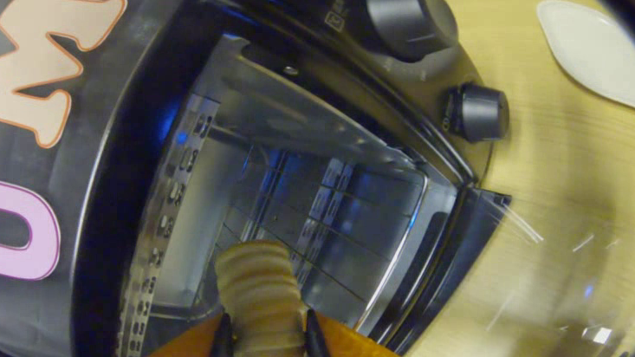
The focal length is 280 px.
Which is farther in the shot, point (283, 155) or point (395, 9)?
point (283, 155)

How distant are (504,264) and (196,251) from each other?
261 millimetres

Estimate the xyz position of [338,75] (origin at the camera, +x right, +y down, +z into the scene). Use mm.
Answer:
(7, -36, 82)

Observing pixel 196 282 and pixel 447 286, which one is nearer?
pixel 447 286

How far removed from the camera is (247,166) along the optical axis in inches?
10.63

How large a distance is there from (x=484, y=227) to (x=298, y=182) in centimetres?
15.8

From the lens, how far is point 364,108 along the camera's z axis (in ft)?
0.317

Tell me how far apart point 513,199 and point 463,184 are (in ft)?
0.133

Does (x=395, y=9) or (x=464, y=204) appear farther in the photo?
(x=464, y=204)

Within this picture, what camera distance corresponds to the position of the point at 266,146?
268 millimetres

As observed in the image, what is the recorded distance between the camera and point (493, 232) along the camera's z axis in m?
0.138

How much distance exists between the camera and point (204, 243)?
0.257 metres

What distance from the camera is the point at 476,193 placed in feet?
0.469

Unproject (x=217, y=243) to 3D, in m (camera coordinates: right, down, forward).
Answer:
(-0.099, 0.074, 0.265)

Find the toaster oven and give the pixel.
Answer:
(269, 147)

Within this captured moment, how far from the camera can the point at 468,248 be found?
0.139 meters

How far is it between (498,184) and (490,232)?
4.1 centimetres

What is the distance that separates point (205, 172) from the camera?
247 mm
